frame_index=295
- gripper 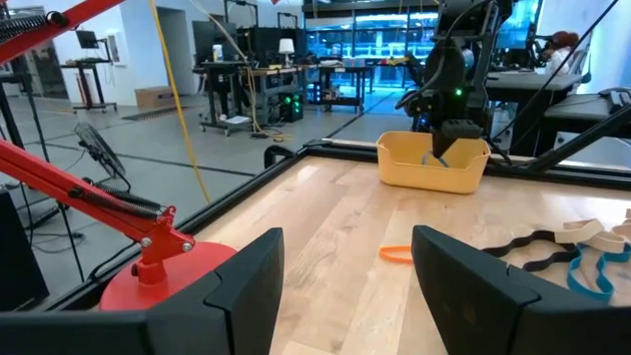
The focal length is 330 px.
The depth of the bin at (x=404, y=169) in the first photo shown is 0.60 meters.
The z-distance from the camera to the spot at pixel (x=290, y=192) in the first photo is 0.61 meters.
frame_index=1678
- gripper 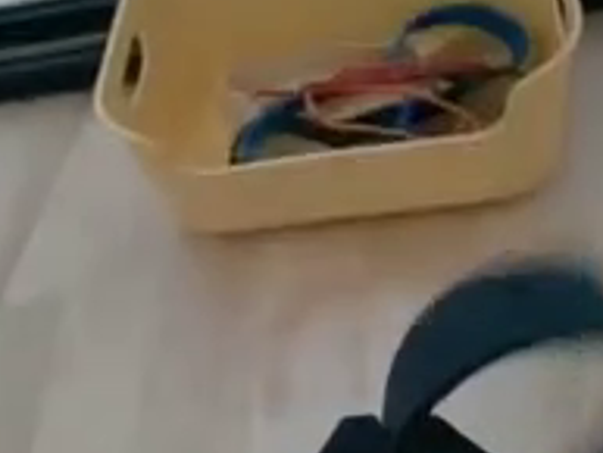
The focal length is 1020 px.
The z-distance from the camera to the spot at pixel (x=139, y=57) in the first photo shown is 5.29 meters.
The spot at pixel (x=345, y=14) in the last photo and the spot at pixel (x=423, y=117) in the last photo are 0.09 meters apart.
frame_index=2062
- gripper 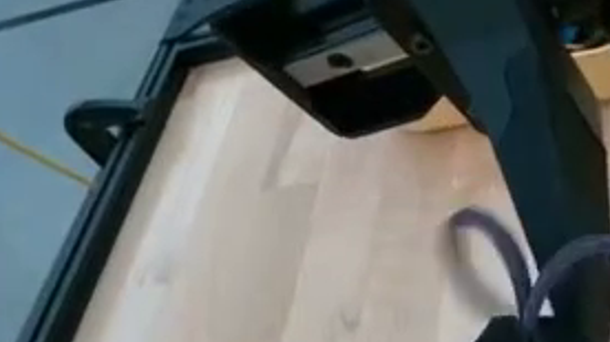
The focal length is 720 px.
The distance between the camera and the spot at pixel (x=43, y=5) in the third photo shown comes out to 3.26 meters.
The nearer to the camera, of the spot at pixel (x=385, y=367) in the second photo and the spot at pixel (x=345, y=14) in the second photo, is the spot at pixel (x=385, y=367) in the second photo.
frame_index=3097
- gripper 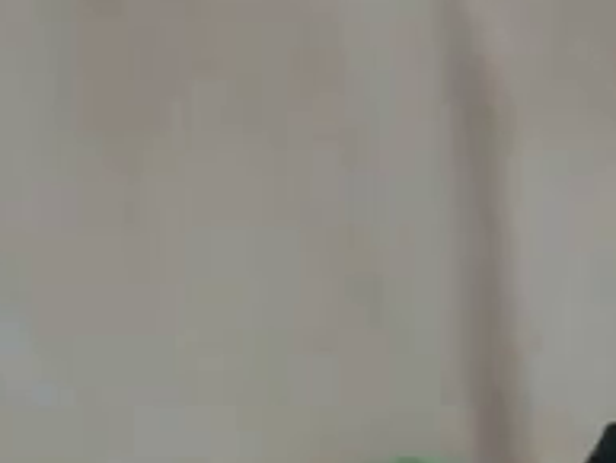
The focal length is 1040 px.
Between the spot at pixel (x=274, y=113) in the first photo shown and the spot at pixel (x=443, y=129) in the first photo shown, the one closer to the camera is the spot at pixel (x=443, y=129) in the first photo shown.
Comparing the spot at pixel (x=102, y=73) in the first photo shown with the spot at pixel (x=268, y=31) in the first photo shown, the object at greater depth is the spot at pixel (x=102, y=73) in the first photo shown.
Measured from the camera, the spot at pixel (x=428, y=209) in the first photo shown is 0.54 meters away.
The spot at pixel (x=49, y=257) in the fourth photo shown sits 0.24 meters from the camera.
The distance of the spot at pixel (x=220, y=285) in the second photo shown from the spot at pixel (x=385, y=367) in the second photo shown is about 0.09 meters.
